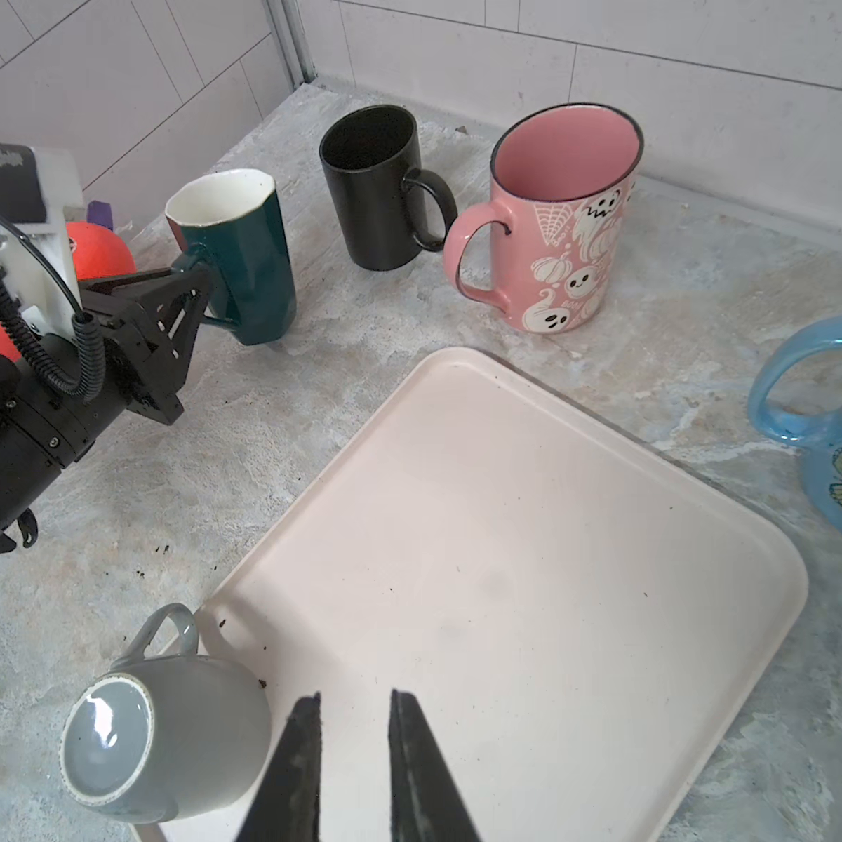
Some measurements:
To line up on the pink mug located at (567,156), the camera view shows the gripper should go up.
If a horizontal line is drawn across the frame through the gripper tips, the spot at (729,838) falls below it.
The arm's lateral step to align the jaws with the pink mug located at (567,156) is 0.142 m to the right.
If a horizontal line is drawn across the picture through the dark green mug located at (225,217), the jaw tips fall below it.
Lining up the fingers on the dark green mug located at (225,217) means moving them 0.102 m to the left and 0.073 m up.
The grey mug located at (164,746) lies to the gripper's left.
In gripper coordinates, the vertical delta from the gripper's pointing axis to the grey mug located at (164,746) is 0.135 m down.
